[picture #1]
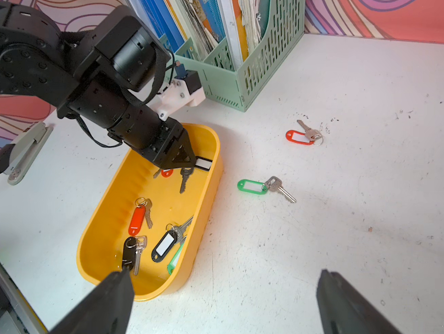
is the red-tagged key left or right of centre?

left

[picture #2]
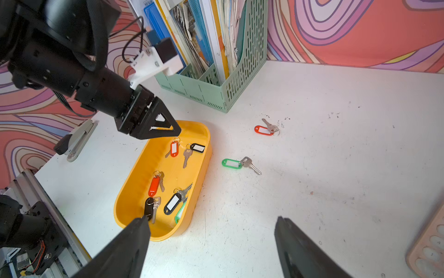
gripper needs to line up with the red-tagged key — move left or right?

left

